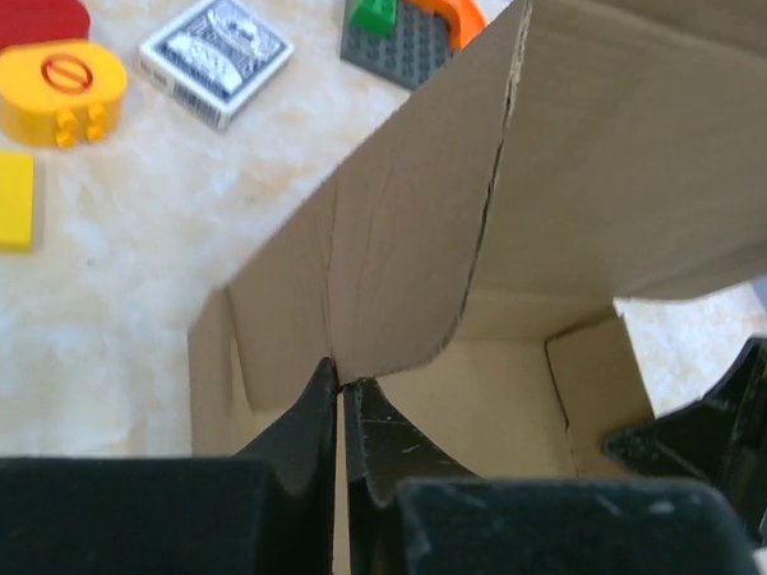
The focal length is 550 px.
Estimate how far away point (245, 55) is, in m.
0.356
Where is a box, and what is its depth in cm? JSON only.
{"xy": [217, 52], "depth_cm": 34.6}
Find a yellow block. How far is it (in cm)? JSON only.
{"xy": [59, 78], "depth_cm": 27.4}
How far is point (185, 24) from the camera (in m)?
0.343
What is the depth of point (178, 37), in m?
0.337
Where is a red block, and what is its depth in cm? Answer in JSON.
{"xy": [3, 18], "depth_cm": 27.3}
